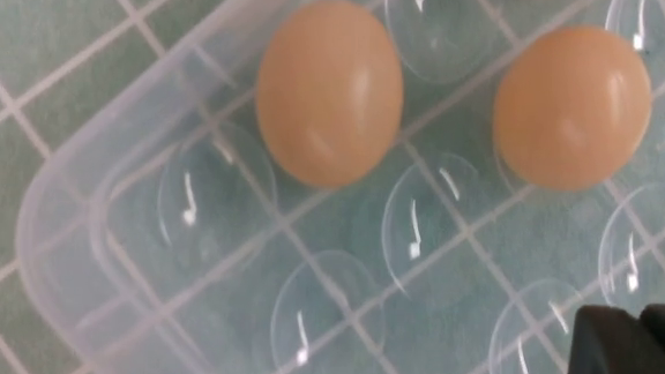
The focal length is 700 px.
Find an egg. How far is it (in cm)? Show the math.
Pixel: (329, 81)
Opposite edges: (329, 0), (329, 186)
Span in the image = 186 - 0 = 186 px
Actual span ≈ 5.1 cm
Depth = focal length · actual span / span in the image = 700 · 5.1 / 186 = 19.2 cm
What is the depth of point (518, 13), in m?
0.226
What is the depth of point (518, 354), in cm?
23.1
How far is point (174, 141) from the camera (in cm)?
22.5
